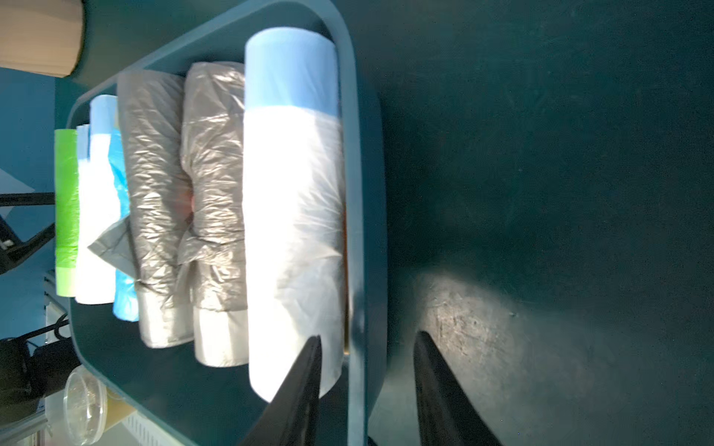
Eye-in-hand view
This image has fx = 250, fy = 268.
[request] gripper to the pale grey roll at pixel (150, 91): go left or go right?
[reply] left
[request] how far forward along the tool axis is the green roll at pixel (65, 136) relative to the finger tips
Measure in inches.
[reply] 6.6 in
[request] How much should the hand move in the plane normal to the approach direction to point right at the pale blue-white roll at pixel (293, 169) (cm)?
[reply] 3.1 cm left and 5.7 cm up
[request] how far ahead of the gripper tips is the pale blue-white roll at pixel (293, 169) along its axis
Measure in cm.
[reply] 3.9 cm
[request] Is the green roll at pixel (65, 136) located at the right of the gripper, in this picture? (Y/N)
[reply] N
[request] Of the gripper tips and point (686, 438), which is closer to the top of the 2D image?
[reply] the gripper tips
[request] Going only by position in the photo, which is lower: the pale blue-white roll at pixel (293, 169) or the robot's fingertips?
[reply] the robot's fingertips
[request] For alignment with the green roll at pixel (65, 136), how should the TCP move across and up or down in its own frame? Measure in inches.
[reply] 10.6 in left and 1.8 in up
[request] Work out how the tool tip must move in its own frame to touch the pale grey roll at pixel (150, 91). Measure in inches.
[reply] 4.8 in left, 3.2 in up and 3.6 in forward
